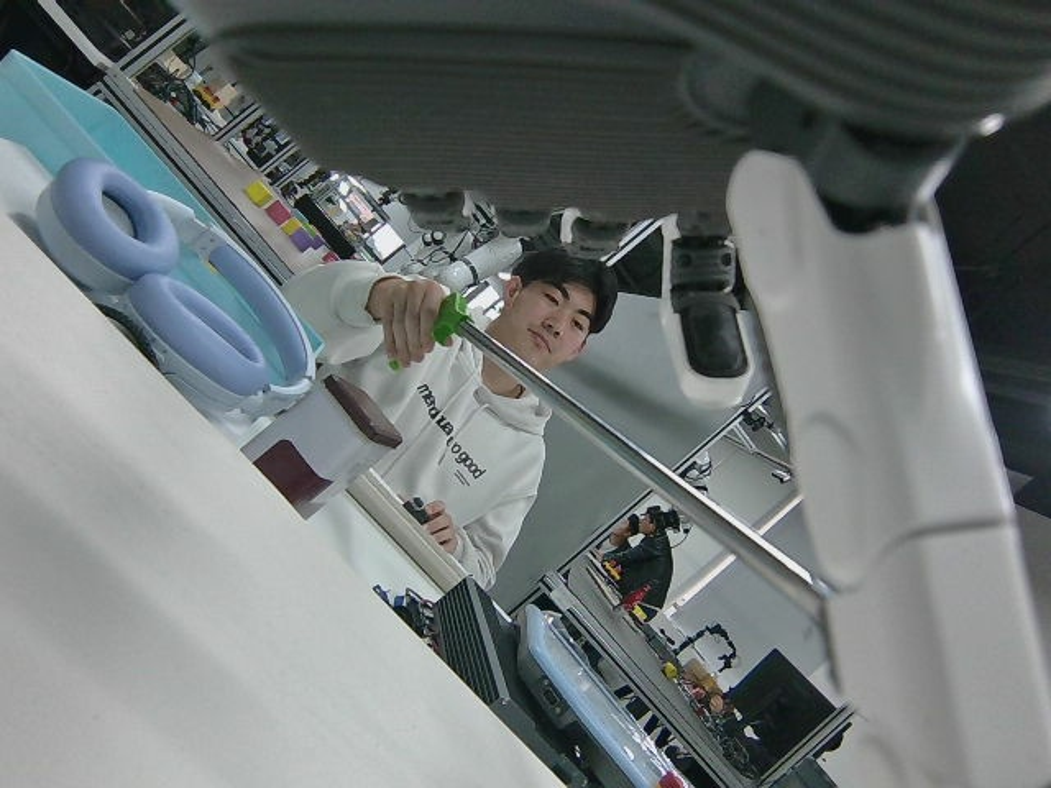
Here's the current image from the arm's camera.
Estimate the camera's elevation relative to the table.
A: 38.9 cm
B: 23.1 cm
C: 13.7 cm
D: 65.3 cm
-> C
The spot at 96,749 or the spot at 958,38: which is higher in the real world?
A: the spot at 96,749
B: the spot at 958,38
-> B
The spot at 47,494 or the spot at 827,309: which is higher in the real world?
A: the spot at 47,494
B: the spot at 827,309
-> B
